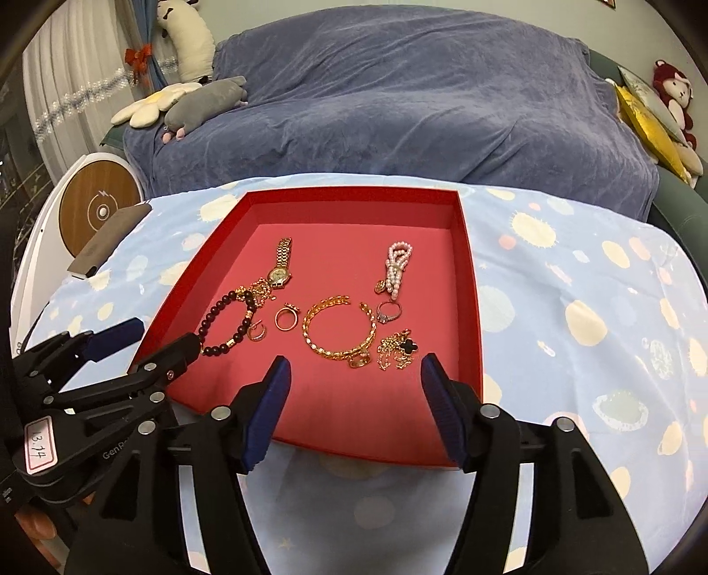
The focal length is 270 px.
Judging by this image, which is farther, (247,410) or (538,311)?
(538,311)

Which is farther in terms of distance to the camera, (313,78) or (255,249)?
(313,78)

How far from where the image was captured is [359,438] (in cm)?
16.0

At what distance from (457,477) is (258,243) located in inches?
11.86

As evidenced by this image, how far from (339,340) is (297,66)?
4.344ft

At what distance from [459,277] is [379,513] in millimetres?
189

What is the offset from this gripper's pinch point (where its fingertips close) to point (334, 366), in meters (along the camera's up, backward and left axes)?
(-0.023, -0.068, 0.016)

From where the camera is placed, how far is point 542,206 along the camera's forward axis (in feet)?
1.02

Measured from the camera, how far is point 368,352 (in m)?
0.20

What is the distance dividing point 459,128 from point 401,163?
0.20 m

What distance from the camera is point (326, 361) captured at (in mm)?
201

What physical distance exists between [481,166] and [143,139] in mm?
1368

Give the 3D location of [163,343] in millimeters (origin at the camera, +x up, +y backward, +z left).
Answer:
(-48, -187, 162)

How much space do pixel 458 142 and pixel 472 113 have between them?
5.03 inches

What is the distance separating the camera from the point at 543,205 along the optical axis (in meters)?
0.31

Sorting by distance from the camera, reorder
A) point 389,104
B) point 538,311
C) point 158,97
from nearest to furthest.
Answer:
point 538,311 < point 389,104 < point 158,97

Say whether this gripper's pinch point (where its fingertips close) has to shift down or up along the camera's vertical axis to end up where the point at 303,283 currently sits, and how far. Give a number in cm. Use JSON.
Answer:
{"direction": "up", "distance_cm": 4.0}

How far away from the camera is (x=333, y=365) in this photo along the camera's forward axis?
0.648ft

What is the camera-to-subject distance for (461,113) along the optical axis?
643 mm

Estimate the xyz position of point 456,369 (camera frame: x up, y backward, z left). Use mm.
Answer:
(-59, -181, -74)

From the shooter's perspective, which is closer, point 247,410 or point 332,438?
point 247,410

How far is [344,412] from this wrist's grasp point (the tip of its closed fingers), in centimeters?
6.7

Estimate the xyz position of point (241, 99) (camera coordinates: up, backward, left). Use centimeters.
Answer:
(93.1, -102.8, 56.0)

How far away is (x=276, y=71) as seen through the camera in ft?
3.31

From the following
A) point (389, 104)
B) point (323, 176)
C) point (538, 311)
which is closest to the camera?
point (538, 311)

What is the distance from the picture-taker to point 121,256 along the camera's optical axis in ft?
1.11

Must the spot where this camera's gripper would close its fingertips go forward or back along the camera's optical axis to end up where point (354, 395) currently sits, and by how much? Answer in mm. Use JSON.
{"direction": "forward", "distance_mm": 52}
